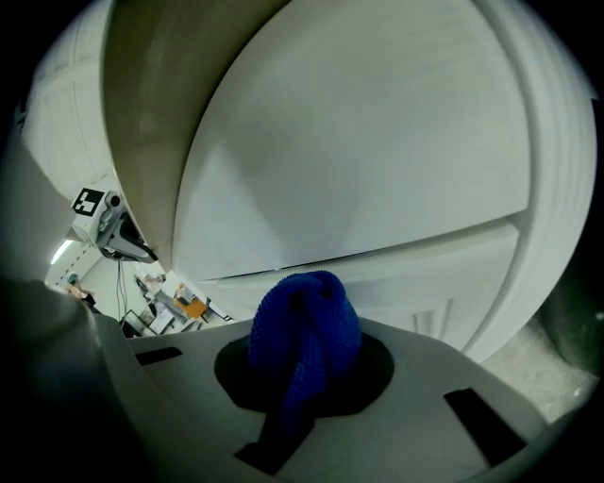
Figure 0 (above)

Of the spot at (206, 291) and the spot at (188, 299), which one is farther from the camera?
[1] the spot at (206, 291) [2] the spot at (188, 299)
2
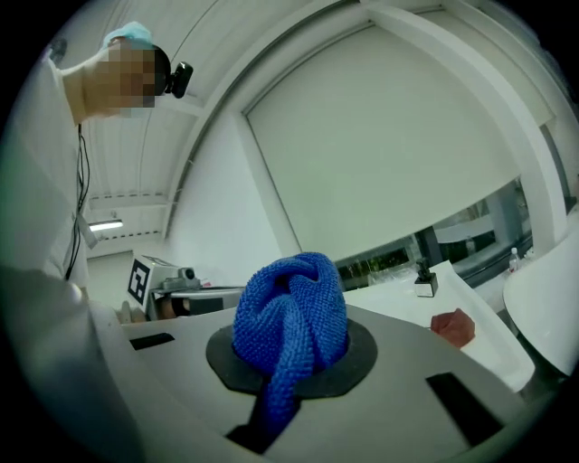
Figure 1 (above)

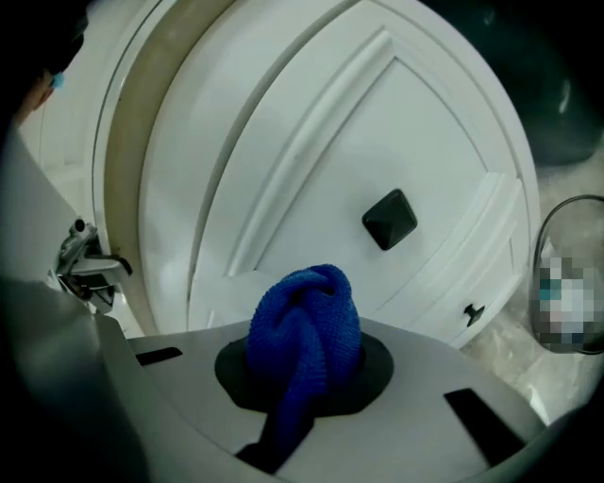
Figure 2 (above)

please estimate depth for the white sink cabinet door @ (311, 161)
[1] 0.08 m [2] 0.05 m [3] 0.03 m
1
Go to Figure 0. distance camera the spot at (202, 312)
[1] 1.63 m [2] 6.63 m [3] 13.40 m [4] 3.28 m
1
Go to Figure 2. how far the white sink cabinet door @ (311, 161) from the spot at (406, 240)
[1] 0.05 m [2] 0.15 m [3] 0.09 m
3
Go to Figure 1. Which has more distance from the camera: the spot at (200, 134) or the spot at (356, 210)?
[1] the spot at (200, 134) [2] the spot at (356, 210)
1
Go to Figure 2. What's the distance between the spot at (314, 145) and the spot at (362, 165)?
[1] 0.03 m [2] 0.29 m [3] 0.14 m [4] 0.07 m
1
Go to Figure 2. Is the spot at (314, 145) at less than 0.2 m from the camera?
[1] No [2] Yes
2
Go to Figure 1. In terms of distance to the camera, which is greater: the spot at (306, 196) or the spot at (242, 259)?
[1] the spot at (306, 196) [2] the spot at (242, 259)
2
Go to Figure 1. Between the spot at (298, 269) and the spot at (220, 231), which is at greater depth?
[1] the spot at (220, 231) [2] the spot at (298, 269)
1
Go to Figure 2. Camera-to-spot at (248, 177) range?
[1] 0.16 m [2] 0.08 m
2
